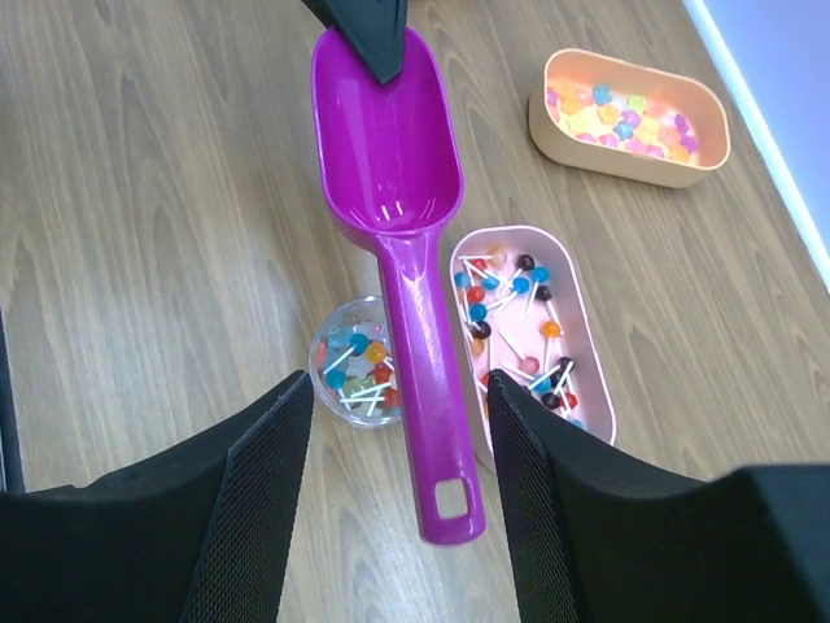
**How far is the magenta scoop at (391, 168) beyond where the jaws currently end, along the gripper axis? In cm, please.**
12.5 cm

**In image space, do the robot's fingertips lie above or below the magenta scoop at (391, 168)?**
Below

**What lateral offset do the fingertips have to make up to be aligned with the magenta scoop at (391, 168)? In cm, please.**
Left 0.6 cm

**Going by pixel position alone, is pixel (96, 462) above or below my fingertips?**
Below

